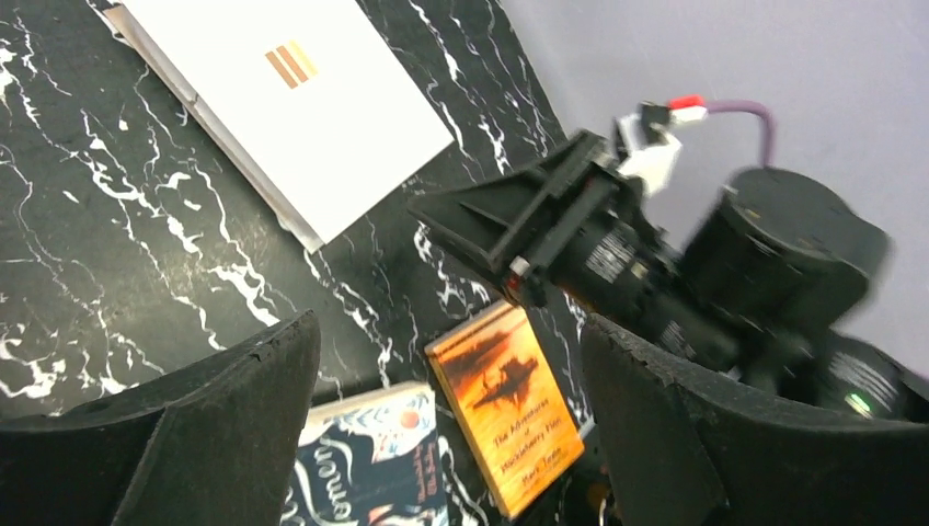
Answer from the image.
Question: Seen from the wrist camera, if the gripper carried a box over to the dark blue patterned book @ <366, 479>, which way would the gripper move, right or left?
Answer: left

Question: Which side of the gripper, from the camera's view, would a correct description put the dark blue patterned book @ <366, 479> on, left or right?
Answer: left

